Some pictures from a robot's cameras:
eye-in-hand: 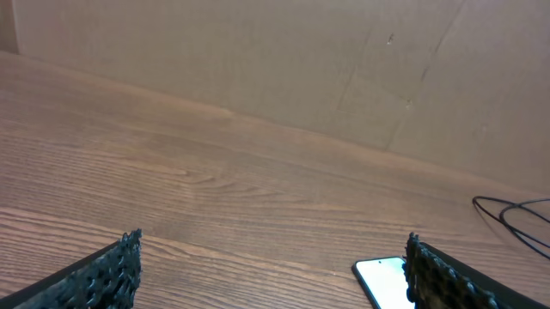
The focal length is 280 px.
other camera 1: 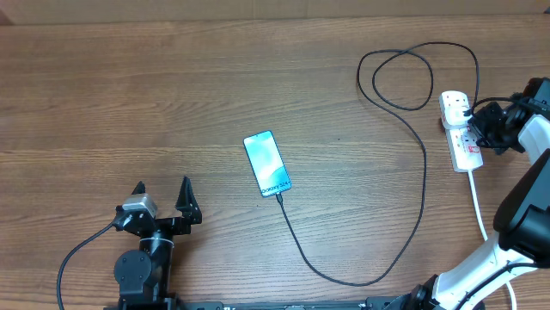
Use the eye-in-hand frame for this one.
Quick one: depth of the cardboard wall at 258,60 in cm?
approx. 57.1cm

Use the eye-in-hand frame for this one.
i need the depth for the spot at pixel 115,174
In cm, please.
approx. 34.9cm

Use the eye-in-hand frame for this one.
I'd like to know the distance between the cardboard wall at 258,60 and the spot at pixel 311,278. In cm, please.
approx. 43.2cm

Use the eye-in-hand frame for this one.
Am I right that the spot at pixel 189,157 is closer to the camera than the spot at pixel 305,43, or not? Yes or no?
yes

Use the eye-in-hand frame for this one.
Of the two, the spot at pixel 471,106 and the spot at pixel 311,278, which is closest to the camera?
the spot at pixel 311,278

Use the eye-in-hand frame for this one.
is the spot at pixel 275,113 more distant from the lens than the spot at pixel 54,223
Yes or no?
yes

